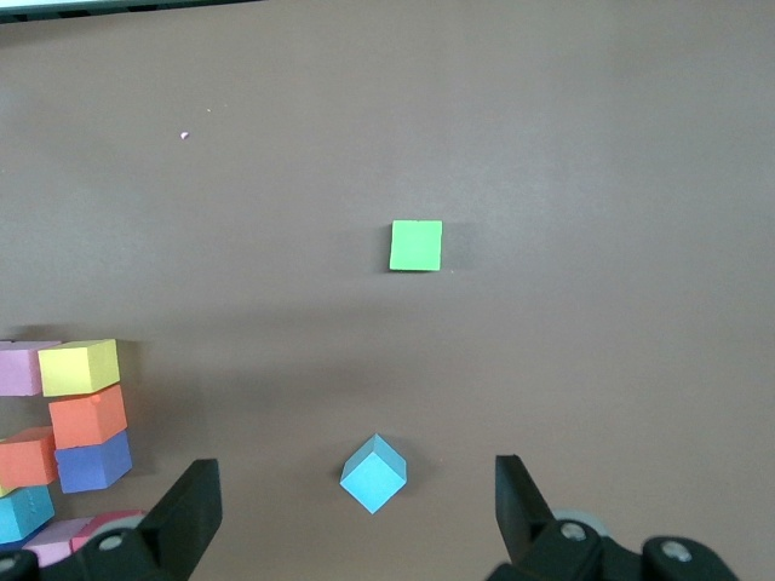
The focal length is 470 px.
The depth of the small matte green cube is 0.556 m.
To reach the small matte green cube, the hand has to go right.
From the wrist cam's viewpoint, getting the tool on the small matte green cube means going up.
